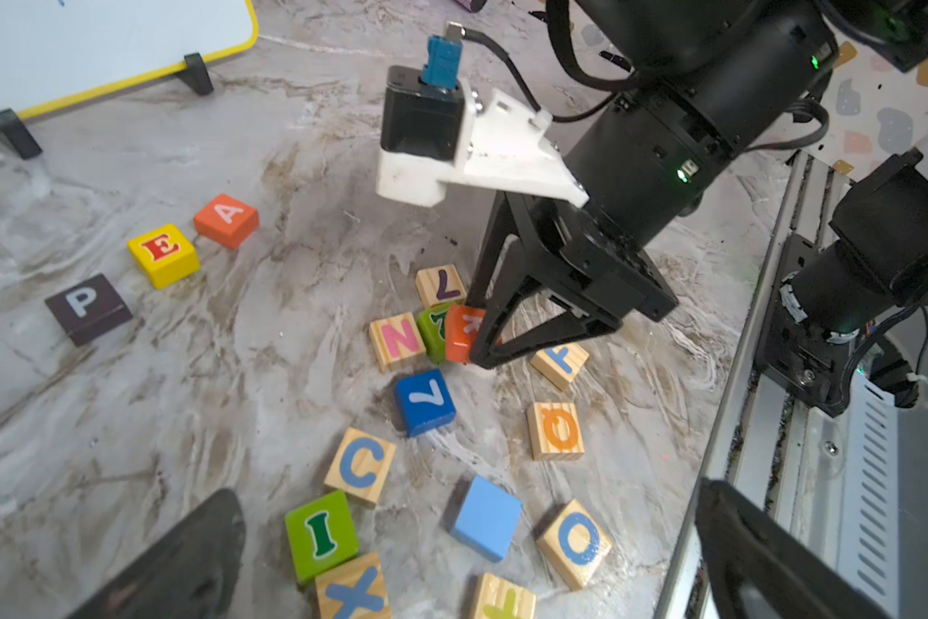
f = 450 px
- Planning a pinch grasp on the plain light blue block at (489, 516): how wide is it? Measure in millimetres. A rough figure will do.
- 31 mm
- Give the depth of the green block at (318, 525) relative to the camera. Measure in millimetres. A rough figure will do.
- 220 mm
- Tell me the distance between the plain light blue block at (489, 516) and the green block at (318, 525). Measure in millimetres. A rough figure will do.
- 88 mm
